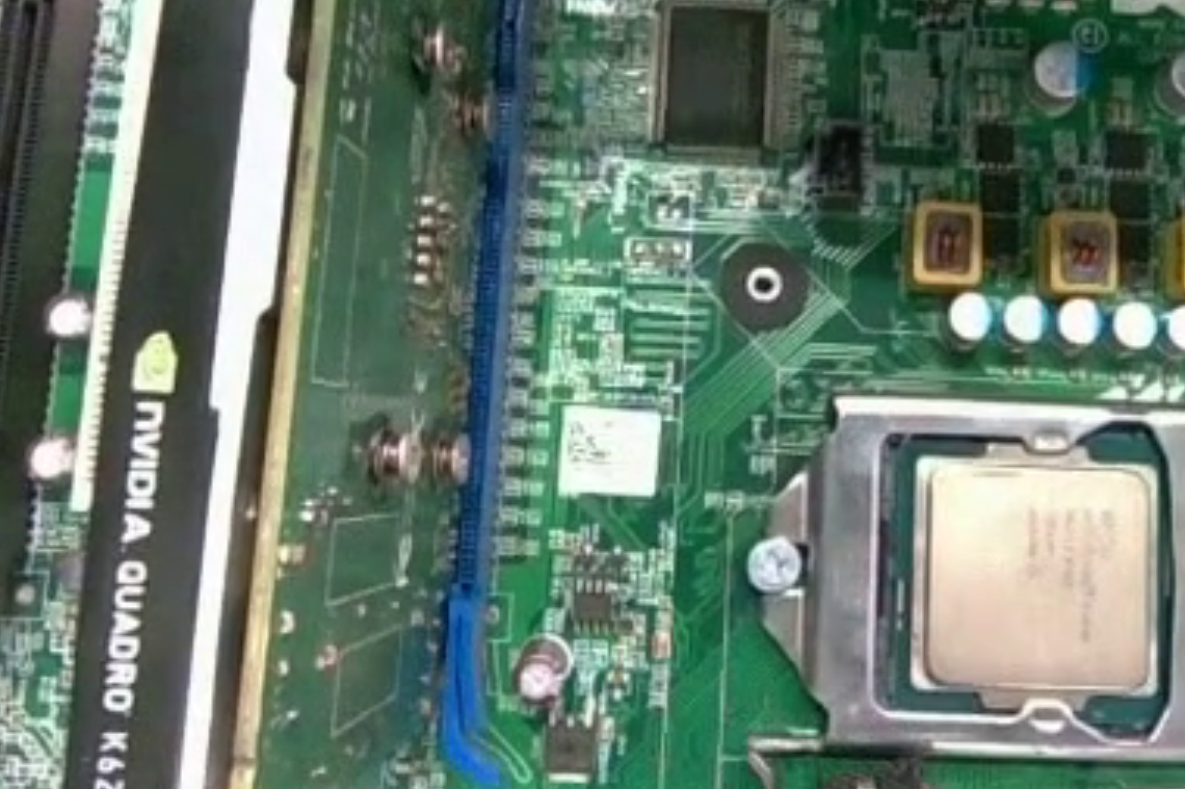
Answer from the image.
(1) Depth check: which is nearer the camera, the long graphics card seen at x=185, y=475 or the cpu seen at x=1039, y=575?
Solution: the long graphics card
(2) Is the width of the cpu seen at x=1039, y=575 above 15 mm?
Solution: yep
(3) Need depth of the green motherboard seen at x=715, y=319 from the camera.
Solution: 170 mm
